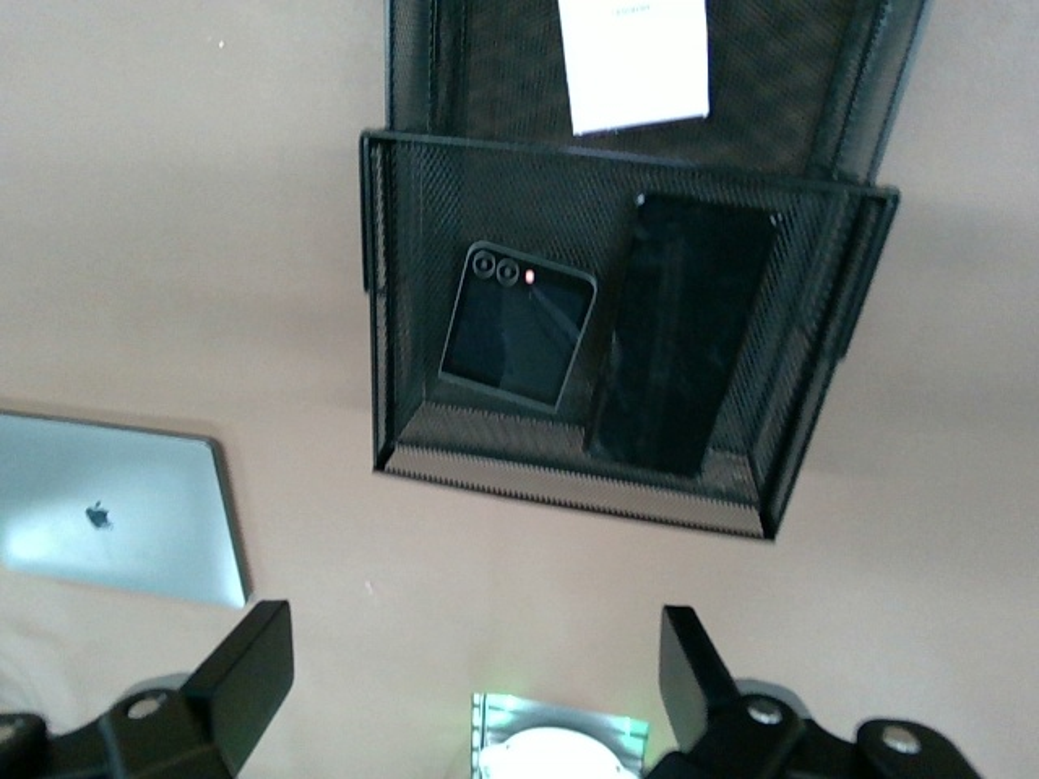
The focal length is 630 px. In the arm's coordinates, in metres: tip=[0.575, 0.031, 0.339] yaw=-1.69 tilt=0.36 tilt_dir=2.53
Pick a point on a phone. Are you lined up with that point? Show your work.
Phone: pixel (521, 304)
Where the gripper would land: (565, 345)
Gap right in the image ≈ -0.025 m
Gap up in the image ≈ 0.023 m
Image right, in the arm's axes = (cos(yaw), sin(yaw)) = (cos(-1.69), sin(-1.69)) = (-0.119, -0.993)
Image up, in the arm's axes = (-sin(yaw), cos(yaw)) = (0.993, -0.119)
Move = gap right × image right + gap up × image up = -0.025 × (-0.119, -0.993) + 0.023 × (0.993, -0.119) = (0.026, 0.022) m
Target = tip + move = (0.575, 0.031) + (0.026, 0.022) = (0.601, 0.053) m
Distance to move = √(0.026² + 0.022²) = 0.034 m
Lined up (within 0.02 m)? 0.034 ≥ 0.02, so no
